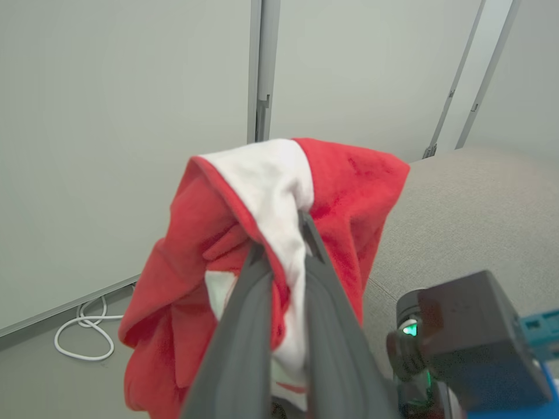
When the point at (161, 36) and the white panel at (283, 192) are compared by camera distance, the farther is the point at (161, 36).
